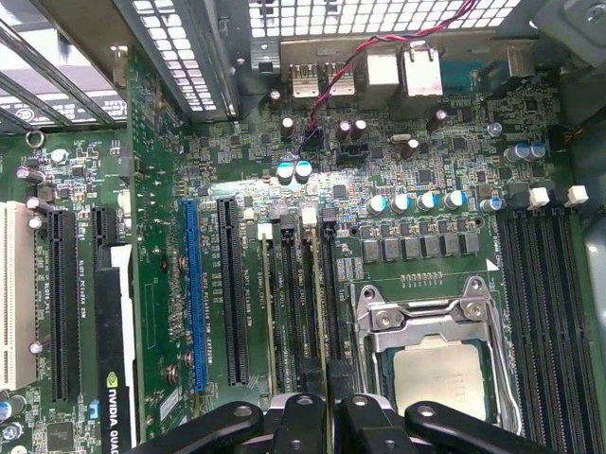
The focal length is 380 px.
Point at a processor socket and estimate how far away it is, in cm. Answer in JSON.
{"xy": [440, 370], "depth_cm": 18.1}
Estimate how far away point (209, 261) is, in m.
0.19
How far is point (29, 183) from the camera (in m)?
0.19
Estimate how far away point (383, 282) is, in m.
0.19
